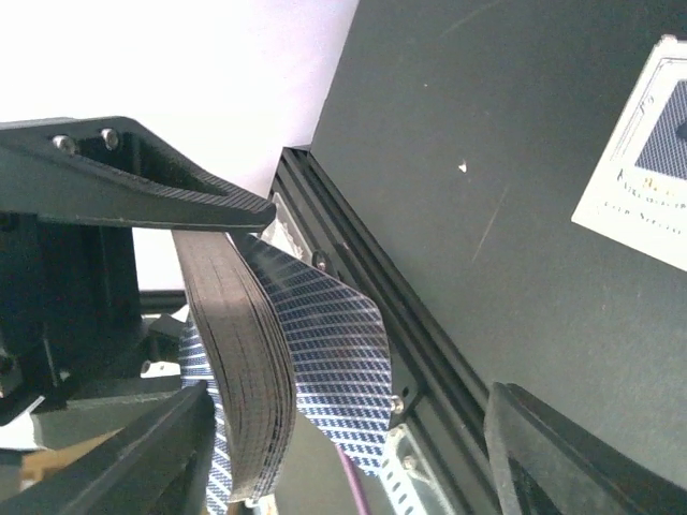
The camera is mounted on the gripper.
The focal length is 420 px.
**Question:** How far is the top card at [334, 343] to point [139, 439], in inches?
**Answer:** 2.2 in

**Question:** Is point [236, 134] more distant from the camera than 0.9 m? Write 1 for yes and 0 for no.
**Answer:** 0

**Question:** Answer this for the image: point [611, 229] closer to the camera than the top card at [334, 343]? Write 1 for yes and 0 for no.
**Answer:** 0

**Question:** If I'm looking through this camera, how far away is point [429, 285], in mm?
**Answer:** 348 mm

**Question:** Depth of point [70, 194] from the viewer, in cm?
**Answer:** 11.4 cm

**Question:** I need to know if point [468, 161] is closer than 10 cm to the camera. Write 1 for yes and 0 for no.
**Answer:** 0

